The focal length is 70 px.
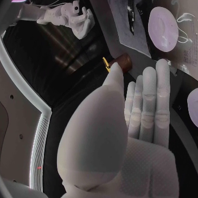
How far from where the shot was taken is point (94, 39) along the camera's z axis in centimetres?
113.6

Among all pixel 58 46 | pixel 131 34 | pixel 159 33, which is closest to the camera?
pixel 159 33

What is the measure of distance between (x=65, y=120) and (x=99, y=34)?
1.32m

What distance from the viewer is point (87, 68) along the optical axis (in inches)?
58.03

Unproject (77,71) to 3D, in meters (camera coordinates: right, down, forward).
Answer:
(-0.450, -0.449, 1.486)

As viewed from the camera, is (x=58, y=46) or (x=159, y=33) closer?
(x=159, y=33)

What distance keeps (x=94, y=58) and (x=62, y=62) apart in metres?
0.63

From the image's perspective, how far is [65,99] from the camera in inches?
63.82

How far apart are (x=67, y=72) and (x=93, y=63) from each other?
55.7 cm

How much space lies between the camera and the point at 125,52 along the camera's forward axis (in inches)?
14.09

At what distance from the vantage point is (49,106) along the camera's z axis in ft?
5.53

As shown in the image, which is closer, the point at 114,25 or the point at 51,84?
the point at 114,25

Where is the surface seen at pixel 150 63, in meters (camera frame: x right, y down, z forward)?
(0.166, -0.096, 0.192)

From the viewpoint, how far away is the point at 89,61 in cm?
139.9

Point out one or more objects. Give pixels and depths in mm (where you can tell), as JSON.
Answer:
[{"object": "brown holder", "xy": [123, 60], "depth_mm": 334}, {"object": "narrow black strip", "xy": [132, 5]}]

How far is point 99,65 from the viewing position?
1.43 meters

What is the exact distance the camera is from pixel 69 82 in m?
1.57

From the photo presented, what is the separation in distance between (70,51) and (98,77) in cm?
66.3
